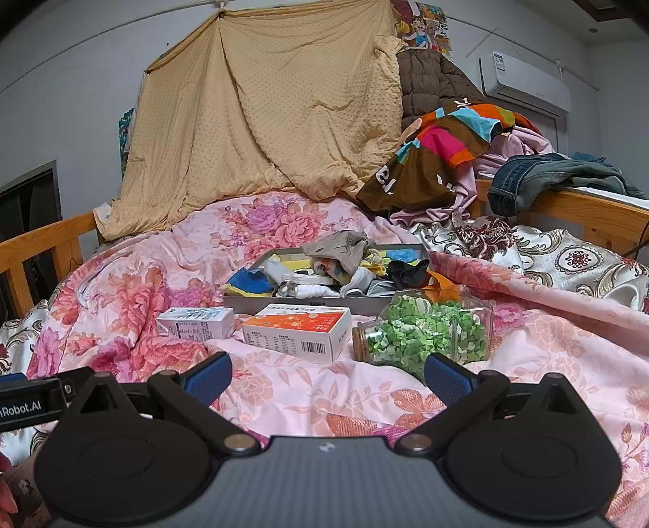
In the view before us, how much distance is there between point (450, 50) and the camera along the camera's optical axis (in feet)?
4.287

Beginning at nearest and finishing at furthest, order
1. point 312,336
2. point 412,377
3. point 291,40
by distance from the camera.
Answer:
point 412,377
point 312,336
point 291,40

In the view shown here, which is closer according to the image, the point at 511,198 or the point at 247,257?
the point at 511,198

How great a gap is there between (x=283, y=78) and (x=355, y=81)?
327 millimetres

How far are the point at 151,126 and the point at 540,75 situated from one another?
2335mm

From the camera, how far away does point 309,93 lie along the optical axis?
45.68 inches

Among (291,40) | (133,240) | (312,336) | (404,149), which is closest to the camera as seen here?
(312,336)

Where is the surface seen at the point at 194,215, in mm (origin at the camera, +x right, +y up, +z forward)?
(-450, 223, 921)

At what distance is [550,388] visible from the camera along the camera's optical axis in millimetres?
69

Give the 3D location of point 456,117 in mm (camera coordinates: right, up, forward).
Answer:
(383, 492, 751)

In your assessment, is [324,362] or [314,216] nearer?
[324,362]

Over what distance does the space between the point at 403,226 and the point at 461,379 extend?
2.590 feet

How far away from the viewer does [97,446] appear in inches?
1.64

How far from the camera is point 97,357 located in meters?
0.276

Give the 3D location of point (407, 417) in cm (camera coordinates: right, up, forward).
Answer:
(7.6, -13.2, 26.6)

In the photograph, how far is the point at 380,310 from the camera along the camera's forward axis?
0.444 m

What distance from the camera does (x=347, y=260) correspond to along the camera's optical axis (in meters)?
0.440

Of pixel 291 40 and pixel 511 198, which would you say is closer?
pixel 511 198

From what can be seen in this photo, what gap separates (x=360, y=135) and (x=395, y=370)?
950 millimetres

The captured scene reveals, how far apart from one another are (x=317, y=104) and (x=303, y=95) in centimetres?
8.2

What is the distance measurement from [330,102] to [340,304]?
3.527 feet

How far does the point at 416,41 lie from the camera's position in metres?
1.249

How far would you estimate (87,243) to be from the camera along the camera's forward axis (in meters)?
0.714
